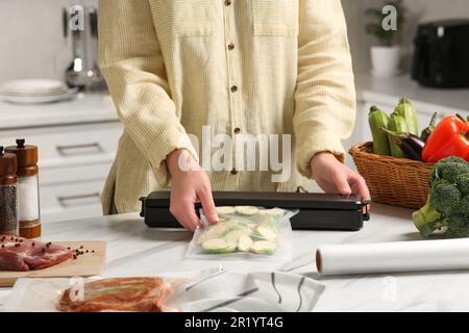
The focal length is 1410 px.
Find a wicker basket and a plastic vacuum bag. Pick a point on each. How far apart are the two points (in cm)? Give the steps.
Wicker basket: pixel (392, 177), depth: about 248.2 cm
Plastic vacuum bag: pixel (77, 289), depth: about 200.7 cm
Gap in the image plane: about 52.6 cm
Depth gap = 248.2 - 200.7 = 47.5 cm
Straight-line distance = sqrt(gap in the image plane^2 + depth gap^2) = sqrt(52.6^2 + 47.5^2) = 70.9 cm
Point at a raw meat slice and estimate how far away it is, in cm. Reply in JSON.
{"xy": [117, 296], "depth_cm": 199.2}
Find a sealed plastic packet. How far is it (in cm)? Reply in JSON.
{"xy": [244, 234], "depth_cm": 223.4}
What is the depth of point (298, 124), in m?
2.570
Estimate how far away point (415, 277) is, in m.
2.107
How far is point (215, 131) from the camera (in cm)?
260.7
